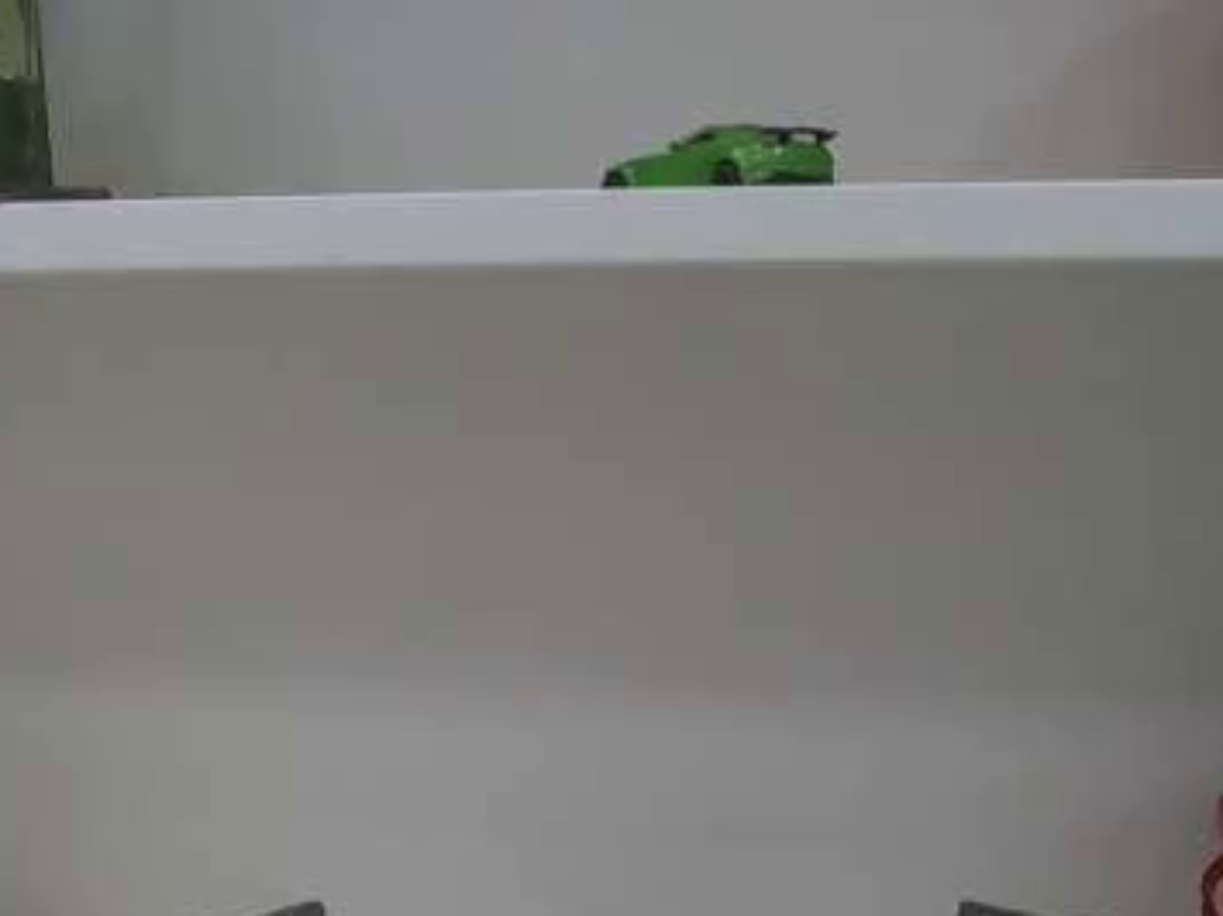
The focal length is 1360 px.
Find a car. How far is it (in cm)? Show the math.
Pixel: (718, 156)
Edges: (632, 156), (835, 156)
Size in pixels = 835 - 632 = 203 px
Physical size ≈ 6.6 cm
Depth = focal length · physical size / size in pixels = 1360 · 6.6 / 203 = 44.2 cm
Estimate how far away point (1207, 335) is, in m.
0.549
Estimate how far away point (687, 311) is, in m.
0.577
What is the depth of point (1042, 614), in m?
0.586
